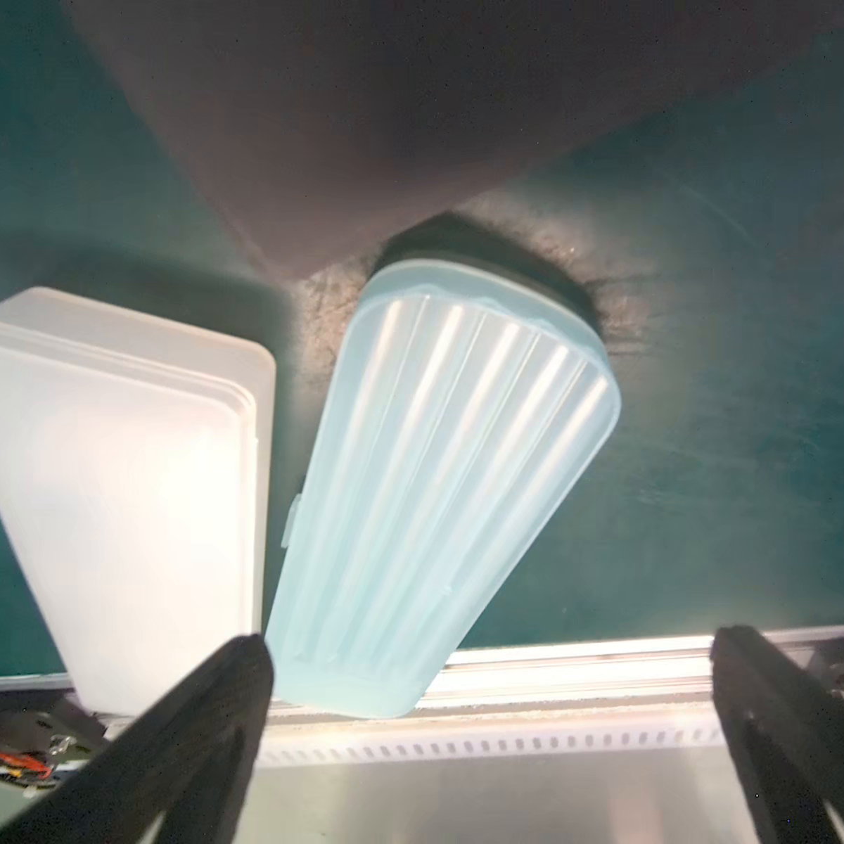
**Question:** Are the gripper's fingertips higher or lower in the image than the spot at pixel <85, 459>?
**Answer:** lower

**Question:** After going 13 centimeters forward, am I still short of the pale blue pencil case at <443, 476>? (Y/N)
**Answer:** N

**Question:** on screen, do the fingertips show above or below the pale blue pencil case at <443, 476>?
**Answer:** below

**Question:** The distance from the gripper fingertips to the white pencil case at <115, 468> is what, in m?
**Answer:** 0.11

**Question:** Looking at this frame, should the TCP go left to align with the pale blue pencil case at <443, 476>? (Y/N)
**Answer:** Y

